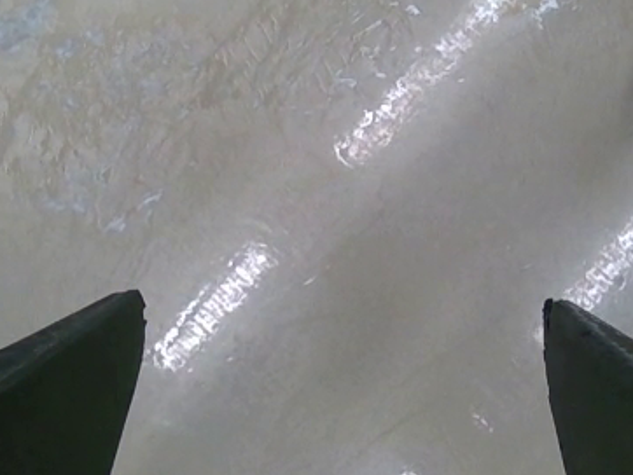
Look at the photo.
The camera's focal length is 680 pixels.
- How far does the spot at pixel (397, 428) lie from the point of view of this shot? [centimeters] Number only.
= 28.0
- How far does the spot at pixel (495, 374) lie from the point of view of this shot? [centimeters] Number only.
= 27.5
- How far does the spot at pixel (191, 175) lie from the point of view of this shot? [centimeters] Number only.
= 28.9
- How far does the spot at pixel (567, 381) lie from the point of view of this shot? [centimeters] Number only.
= 12.7
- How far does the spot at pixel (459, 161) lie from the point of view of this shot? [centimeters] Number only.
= 27.5
